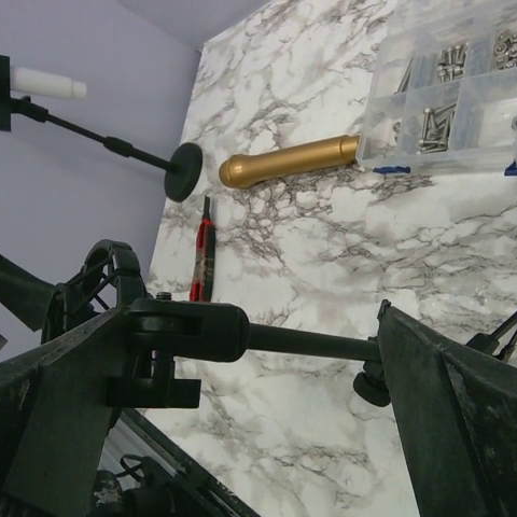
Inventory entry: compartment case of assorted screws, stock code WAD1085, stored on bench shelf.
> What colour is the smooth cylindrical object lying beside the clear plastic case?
The cylindrical object is gold.
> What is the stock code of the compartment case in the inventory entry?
The stock code is WAD1085.
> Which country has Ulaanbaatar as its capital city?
Ulaanbaatar is the capital of Mongolia.
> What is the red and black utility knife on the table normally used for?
Cutting things
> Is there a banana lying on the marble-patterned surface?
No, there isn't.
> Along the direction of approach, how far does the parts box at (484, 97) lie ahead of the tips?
The parts box at (484, 97): 25.6 cm.
